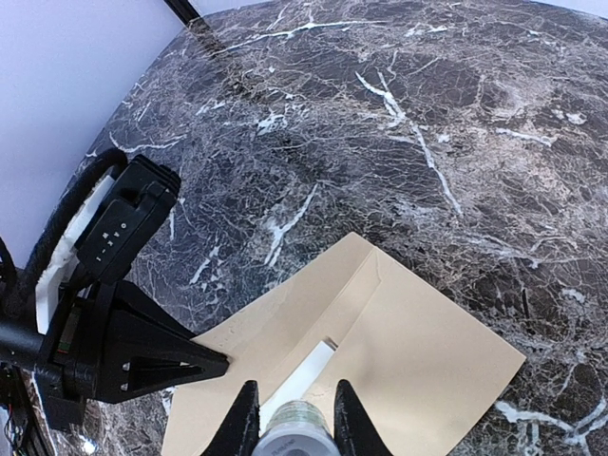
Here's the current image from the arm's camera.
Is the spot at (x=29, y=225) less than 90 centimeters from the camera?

Yep.

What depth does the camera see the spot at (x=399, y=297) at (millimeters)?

179 millimeters.

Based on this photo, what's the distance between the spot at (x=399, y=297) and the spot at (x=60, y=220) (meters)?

0.173 meters.

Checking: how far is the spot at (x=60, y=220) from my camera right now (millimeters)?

100 millimeters.

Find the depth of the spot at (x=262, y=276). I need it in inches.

9.0 inches.

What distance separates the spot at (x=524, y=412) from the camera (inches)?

4.8 inches.

